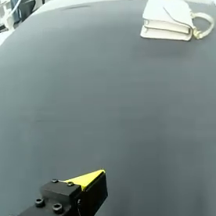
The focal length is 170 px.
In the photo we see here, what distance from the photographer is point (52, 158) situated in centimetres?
25.3

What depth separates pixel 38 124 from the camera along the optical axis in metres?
0.30

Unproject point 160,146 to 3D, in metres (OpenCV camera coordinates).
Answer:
(0.075, 0.057, 0.229)

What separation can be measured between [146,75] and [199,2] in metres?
0.59

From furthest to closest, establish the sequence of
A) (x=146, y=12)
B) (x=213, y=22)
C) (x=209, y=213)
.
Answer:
(x=213, y=22)
(x=146, y=12)
(x=209, y=213)

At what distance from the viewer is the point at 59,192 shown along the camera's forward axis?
0.251ft

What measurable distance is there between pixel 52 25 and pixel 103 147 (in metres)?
0.57

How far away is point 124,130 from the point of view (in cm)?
25.7

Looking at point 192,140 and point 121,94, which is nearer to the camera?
point 192,140

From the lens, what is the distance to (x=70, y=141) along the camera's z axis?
10.42 inches

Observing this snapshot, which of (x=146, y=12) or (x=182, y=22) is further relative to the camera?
(x=146, y=12)

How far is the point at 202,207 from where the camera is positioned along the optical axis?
0.16 meters

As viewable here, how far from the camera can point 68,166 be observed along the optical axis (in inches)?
9.45

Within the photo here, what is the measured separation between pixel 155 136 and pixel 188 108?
0.263 ft

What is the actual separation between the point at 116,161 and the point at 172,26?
13.67 inches

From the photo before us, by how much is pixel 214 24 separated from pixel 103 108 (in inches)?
18.85

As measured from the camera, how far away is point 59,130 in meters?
0.28

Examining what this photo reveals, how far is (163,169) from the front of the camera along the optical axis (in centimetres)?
20.8

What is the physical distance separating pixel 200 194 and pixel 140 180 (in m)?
0.08

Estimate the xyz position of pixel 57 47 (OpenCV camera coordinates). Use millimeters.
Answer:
(-159, -169, 453)

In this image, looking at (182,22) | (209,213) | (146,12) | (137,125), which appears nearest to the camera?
(209,213)

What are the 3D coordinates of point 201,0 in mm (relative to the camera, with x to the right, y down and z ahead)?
(405, -545, 595)

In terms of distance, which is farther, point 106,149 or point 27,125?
point 27,125
